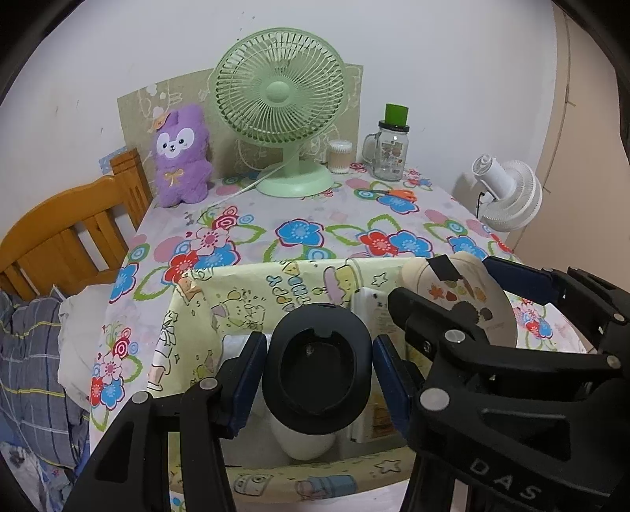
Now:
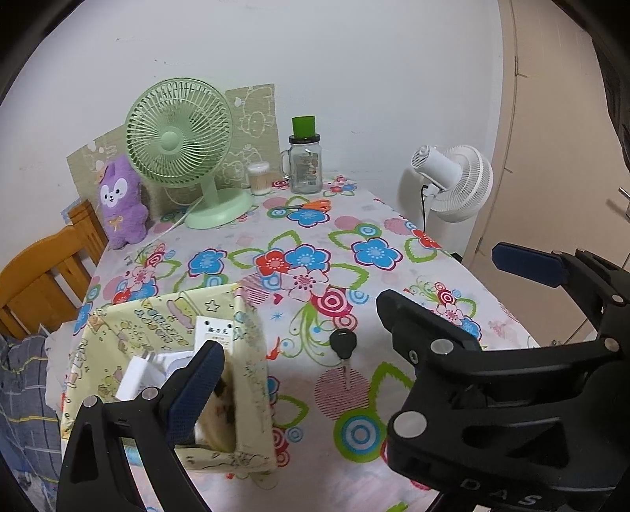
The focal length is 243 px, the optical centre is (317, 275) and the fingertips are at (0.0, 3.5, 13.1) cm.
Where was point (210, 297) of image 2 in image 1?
[382, 270]
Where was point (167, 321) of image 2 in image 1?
[309, 294]
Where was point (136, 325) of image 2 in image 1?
[257, 297]
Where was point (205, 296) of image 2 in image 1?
[376, 268]
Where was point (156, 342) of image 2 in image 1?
[273, 320]
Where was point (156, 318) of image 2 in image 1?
[295, 289]
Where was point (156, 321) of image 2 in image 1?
[294, 292]
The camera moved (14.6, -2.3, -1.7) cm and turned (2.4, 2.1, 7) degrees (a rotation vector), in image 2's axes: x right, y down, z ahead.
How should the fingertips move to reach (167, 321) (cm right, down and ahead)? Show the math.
In image 1: (309, 294)
Lens distortion: too large to triangulate
Estimated depth ≈ 21.6 cm
Right of the camera ≈ -15.7 cm
Down from the camera ≈ 4.8 cm
Offset = (right, down, depth) - fingertips = (-15.7, 4.8, 21.6) - (0.0, 3.5, 13.1) = (-15.7, 1.3, 8.5) cm
Would the fingertips close on that exact spot? no
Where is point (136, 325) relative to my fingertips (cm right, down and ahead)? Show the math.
In image 1: (257, 297)
Lens distortion: too large to triangulate
Estimated depth ≈ 20.8 cm
Right of the camera ≈ -19.8 cm
Down from the camera ≈ 5.5 cm
Offset = (right, down, depth) - fingertips = (-19.8, 5.5, 20.8) - (0.0, 3.5, 13.1) = (-19.8, 2.0, 7.7) cm
Would the fingertips close on that exact spot? no
